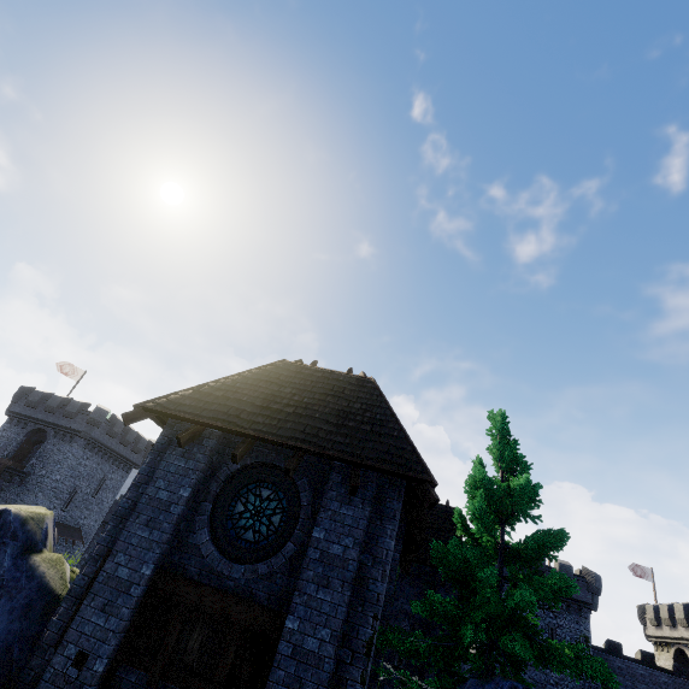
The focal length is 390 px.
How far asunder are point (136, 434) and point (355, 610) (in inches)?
1791

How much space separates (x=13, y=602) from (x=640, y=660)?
55019 millimetres

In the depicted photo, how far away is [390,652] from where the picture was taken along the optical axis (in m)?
16.0

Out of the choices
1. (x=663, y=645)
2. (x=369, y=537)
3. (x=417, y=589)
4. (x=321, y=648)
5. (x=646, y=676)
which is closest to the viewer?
(x=321, y=648)

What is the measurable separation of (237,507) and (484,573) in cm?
548

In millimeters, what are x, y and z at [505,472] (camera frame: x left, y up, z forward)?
(-4935, -3988, 11822)

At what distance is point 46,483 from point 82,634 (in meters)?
38.7

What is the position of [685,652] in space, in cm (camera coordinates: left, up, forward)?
(-3296, -2986, 3722)

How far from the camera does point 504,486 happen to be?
1045 cm

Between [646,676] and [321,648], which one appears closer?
[321,648]

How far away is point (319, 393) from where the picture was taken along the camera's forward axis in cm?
1062

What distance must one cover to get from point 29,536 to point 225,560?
4573 mm

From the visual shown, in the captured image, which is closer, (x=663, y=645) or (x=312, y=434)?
(x=312, y=434)

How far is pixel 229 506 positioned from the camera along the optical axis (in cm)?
867

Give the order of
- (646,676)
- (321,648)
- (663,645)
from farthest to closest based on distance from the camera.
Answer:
(663,645)
(646,676)
(321,648)

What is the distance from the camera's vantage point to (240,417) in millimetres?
9260

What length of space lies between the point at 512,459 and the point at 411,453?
4.80m

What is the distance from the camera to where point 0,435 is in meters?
40.1

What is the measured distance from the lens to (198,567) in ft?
25.4

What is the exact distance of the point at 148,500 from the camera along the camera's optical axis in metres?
8.30

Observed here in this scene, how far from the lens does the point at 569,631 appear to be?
35.7 m

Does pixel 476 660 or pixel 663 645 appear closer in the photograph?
pixel 476 660

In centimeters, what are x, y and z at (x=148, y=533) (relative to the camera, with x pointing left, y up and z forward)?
(400, -390, 792)
